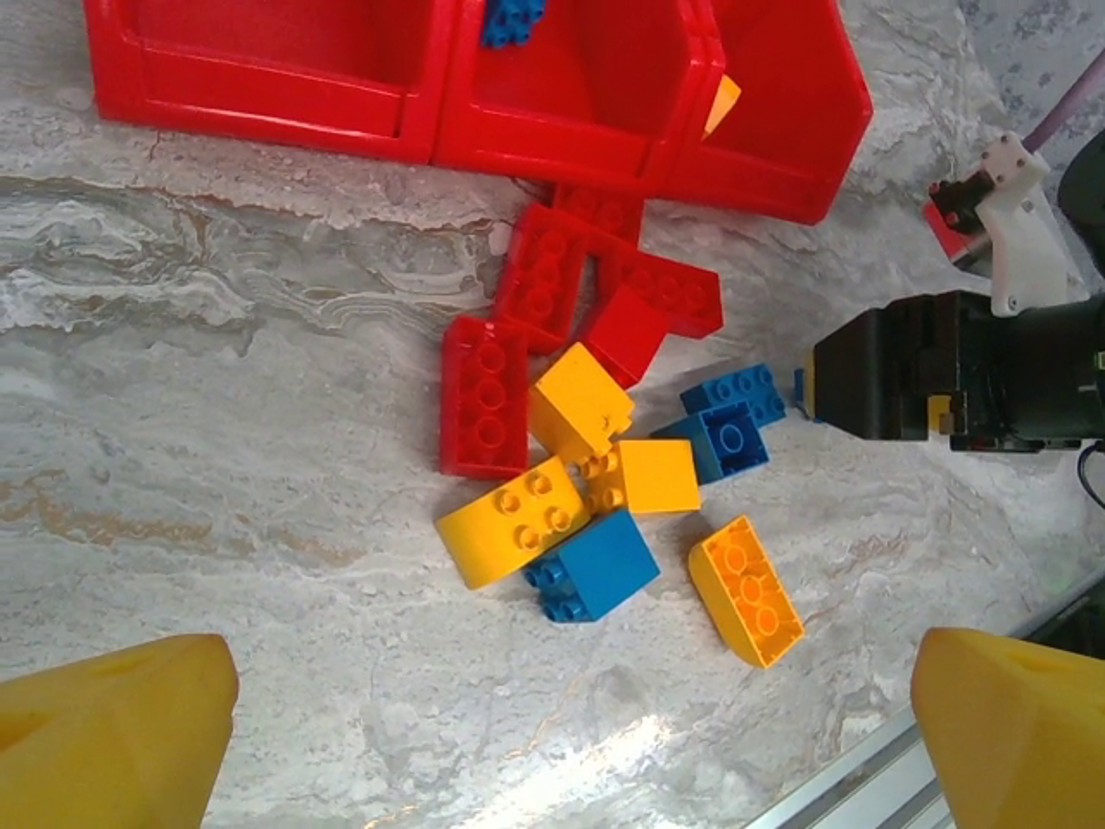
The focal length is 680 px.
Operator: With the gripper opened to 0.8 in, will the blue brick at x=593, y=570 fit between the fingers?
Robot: Nope
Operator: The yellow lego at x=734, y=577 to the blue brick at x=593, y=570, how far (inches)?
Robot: Close to 3.4 in.
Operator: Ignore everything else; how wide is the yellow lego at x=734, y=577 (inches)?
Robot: Around 1.5 in across.
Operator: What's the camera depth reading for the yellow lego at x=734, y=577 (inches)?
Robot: About 12.4 in from the camera.
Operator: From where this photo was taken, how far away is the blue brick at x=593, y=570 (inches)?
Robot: The depth is 10.5 in.
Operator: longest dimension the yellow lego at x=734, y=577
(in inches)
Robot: 2.4 in.
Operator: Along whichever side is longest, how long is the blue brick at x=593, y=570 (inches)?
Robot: About 2.0 in, I think.
